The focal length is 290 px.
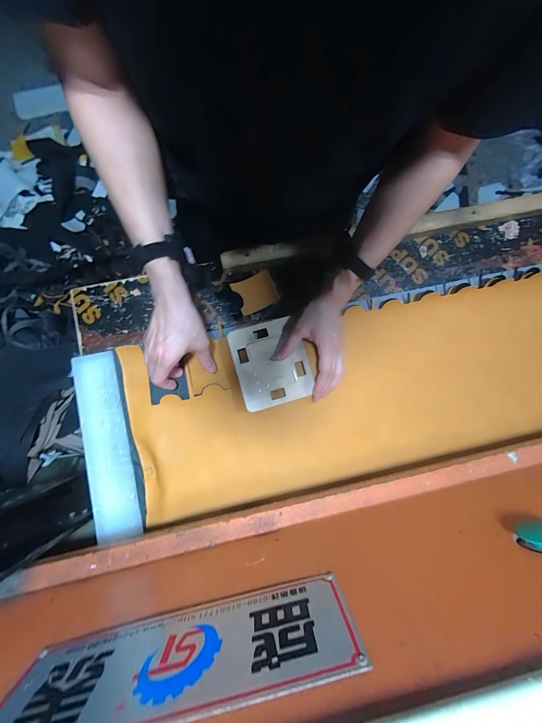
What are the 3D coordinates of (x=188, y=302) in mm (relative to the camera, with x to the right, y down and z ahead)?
(-122, -86, 421)

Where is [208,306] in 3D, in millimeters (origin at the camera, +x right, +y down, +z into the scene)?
(-123, -107, 561)

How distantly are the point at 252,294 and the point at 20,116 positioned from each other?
2.157 metres

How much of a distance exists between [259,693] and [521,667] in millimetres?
163

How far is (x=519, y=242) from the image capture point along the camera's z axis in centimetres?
60.3

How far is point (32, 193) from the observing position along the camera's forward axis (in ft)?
4.406

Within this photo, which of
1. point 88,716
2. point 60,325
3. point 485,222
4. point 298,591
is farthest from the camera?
point 60,325

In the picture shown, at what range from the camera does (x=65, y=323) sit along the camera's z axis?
3.598ft

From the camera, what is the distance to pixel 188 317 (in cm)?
42.3

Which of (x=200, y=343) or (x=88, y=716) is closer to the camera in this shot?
(x=88, y=716)

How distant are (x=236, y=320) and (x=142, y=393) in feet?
0.710

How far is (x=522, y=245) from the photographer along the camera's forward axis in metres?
0.605

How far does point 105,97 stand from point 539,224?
2.677ft

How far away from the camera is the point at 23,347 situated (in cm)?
99.8

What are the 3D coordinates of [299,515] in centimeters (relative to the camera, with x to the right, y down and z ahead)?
(4.1, 21.7, 40.4)

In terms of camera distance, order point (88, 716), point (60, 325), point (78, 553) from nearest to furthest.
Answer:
1. point (88, 716)
2. point (78, 553)
3. point (60, 325)

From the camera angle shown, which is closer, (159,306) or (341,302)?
(159,306)

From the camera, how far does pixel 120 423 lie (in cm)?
50.2

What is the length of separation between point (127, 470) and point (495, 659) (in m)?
0.497

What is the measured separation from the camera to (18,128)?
5.278 feet

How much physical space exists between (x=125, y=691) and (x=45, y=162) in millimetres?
2032

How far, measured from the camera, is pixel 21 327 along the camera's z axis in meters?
0.998
